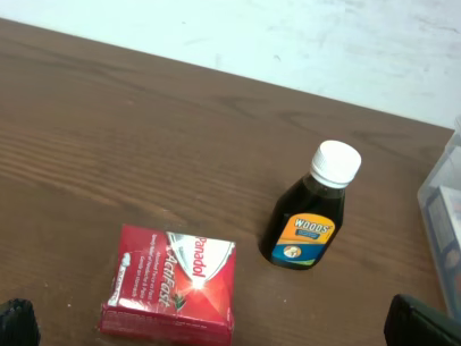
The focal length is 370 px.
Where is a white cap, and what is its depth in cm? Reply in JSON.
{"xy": [337, 158], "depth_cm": 25.1}
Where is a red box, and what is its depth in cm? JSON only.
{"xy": [170, 302], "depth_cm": 23.2}
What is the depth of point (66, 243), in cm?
29.1
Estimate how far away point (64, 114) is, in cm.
42.6
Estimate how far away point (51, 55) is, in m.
0.537
